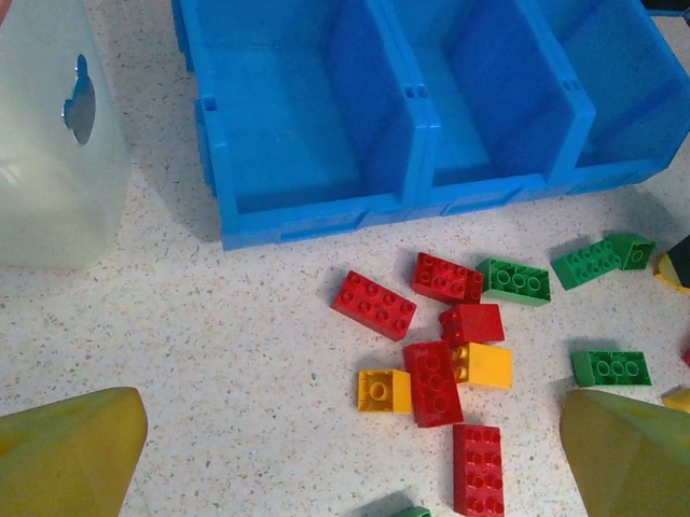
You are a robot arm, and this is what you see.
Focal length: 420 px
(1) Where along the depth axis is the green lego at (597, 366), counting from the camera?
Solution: 37.8 centimeters
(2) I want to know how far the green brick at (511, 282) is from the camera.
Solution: 37.9 centimeters
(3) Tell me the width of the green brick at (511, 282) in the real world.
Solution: 3.5 centimeters
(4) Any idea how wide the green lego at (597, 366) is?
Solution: 3.0 centimeters
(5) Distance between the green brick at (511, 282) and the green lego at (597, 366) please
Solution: 11.0 centimeters
